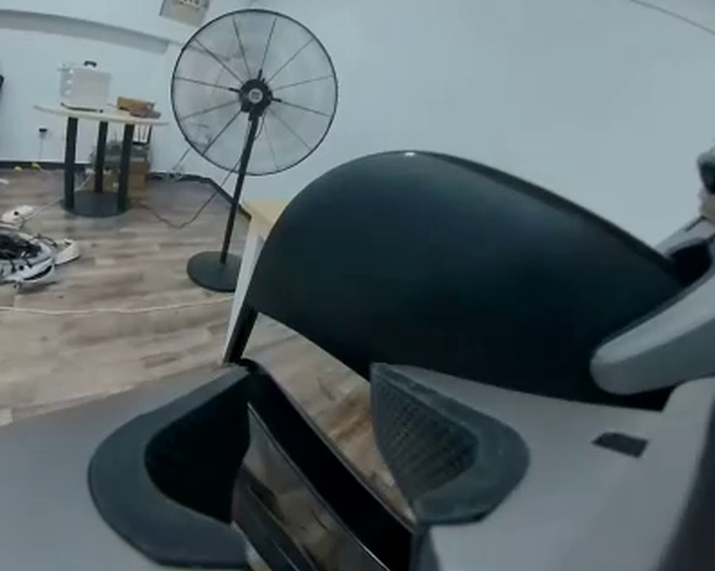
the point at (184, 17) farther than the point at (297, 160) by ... 0.28m.
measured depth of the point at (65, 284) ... 0.89m.
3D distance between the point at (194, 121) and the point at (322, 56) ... 0.68m.
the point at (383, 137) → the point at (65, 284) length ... 1.95m.
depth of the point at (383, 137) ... 1.51m.
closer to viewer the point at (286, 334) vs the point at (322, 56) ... The point at (322, 56).
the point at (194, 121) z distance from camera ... 0.97m.
